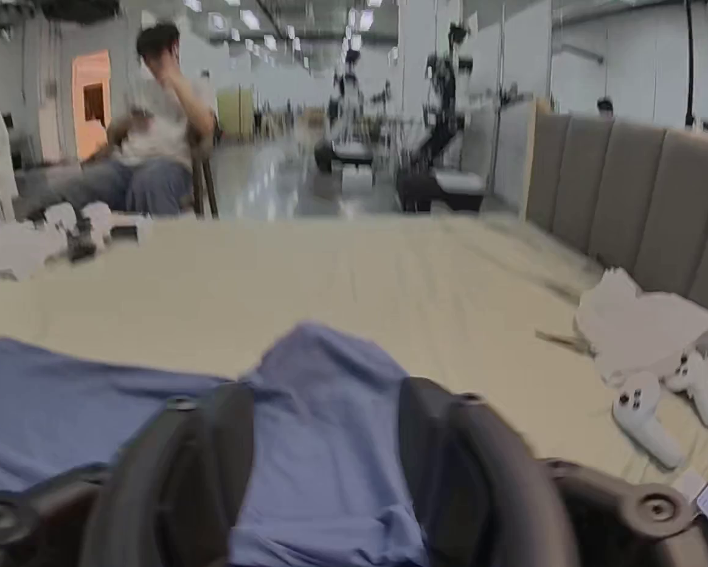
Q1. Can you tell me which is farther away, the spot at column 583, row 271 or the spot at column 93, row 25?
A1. spot at column 93, row 25

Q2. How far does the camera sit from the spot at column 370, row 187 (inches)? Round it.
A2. 133

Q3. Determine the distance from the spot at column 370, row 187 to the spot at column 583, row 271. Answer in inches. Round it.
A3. 114

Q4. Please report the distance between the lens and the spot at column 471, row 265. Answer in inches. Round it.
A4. 28

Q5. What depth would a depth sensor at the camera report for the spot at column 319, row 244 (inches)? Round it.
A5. 32

